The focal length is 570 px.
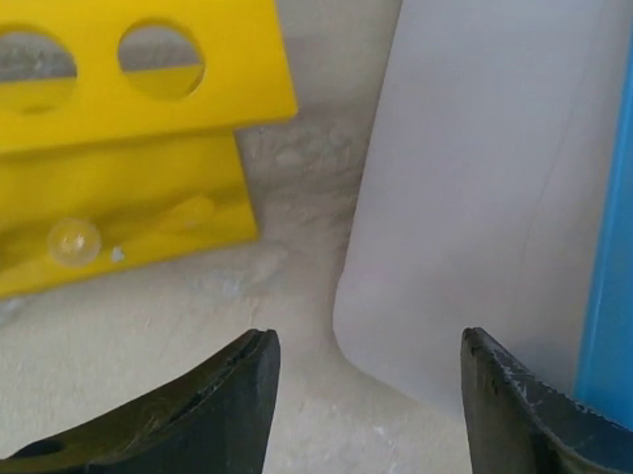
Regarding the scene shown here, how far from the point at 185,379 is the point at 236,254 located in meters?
0.150

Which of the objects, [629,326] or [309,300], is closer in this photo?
[629,326]

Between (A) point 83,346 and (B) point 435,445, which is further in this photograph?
(B) point 435,445

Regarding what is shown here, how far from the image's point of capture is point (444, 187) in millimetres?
193

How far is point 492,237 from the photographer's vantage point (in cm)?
16.8

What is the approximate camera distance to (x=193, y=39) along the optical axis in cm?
16.3

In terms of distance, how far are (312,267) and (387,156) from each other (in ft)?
0.225

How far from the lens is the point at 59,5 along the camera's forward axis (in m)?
0.150

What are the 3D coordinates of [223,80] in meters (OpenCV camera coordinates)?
(-0.025, -0.044, 0.163)

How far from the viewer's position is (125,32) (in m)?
0.155

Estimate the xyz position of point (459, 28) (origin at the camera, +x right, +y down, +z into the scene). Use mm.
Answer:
(53, -78, 206)

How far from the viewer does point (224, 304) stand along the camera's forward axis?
0.254 metres

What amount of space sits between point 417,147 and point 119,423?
155 millimetres

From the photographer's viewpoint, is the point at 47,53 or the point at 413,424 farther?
the point at 413,424

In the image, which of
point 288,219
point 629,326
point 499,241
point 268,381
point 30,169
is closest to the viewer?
point 629,326

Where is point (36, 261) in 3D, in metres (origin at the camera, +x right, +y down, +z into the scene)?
(-0.099, 0.009, 0.217)

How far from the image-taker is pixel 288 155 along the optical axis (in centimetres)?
26.6

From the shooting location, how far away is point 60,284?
8.99 inches

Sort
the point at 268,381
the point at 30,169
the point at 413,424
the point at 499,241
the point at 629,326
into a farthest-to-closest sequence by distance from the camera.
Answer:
the point at 413,424
the point at 30,169
the point at 499,241
the point at 268,381
the point at 629,326

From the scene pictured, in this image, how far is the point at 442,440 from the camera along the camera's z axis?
0.292 metres

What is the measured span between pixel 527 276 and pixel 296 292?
133 mm

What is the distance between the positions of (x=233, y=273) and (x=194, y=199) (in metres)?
0.039

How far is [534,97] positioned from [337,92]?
0.128m
